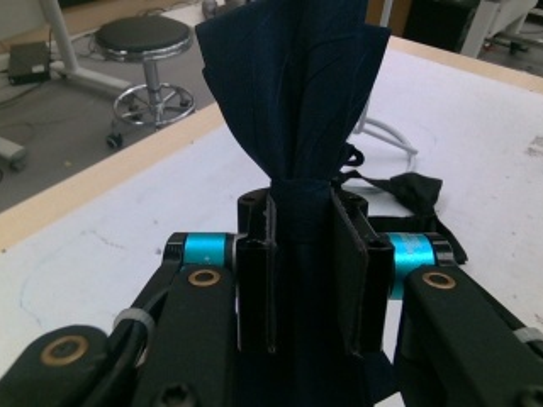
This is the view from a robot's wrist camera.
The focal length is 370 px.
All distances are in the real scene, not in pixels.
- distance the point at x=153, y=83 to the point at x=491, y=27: 162.8 centimeters
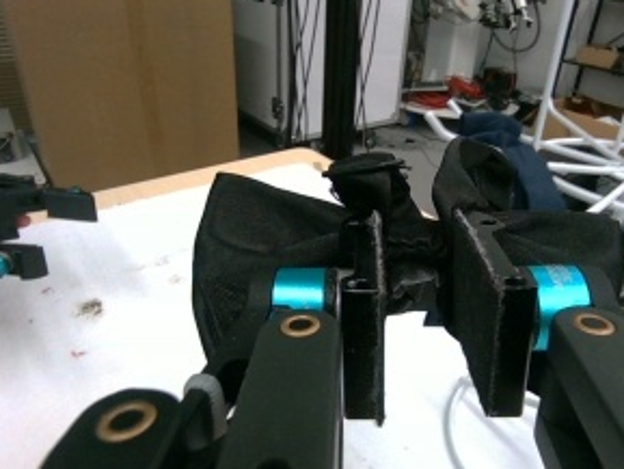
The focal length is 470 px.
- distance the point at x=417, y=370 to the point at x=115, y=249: 33.3 centimeters
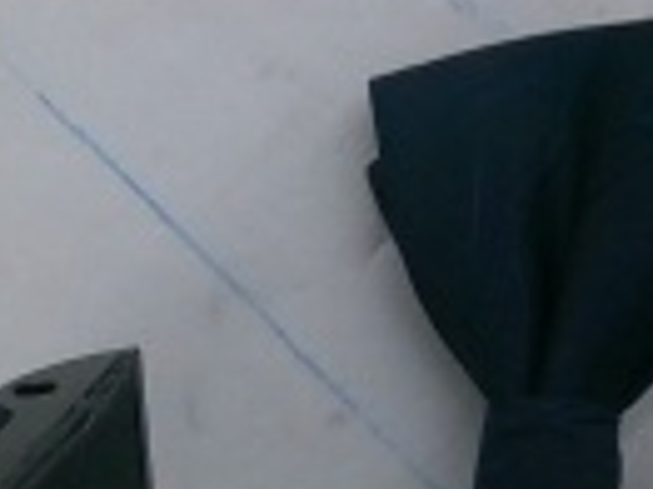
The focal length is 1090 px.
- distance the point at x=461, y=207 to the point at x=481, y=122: 1.2 centimeters
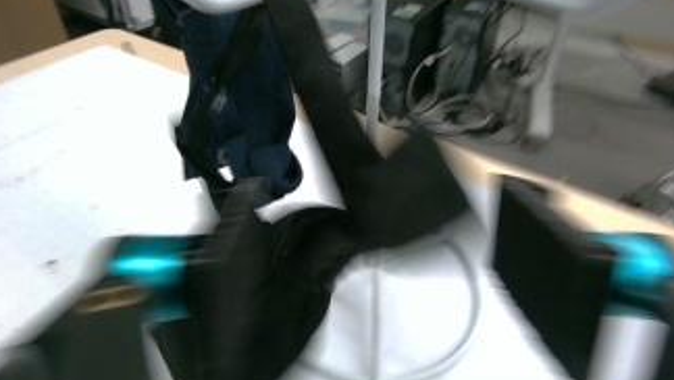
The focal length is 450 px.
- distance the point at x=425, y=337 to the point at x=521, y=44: 210.6 centimeters
